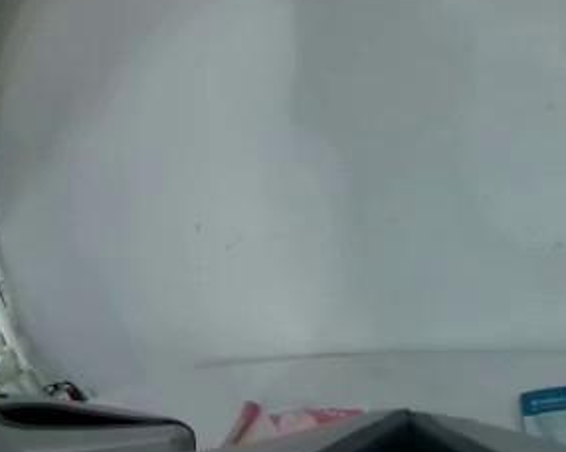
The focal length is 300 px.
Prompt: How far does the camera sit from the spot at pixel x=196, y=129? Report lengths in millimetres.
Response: Depth: 468 mm.

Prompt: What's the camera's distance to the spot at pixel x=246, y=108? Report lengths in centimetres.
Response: 40.5 cm.

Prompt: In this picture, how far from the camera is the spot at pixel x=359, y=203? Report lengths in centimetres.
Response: I'd say 33.6 cm.

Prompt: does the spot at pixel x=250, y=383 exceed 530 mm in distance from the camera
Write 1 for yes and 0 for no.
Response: 0

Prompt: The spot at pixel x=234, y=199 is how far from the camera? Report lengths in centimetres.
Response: Depth: 44.9 cm.

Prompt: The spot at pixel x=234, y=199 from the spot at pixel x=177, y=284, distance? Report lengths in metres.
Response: ~0.234 m

